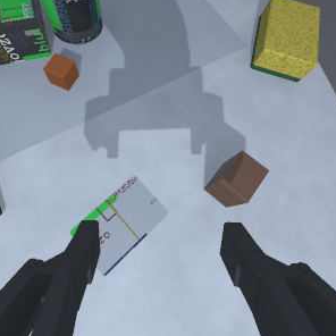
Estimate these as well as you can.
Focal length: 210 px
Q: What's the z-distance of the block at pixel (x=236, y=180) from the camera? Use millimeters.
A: 199
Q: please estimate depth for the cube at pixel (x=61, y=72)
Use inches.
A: 8.6
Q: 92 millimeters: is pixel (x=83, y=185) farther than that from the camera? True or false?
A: True.
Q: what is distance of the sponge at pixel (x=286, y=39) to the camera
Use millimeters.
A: 278
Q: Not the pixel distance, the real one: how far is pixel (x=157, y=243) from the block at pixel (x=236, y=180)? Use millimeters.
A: 98
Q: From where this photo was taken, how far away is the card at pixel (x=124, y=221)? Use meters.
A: 0.212
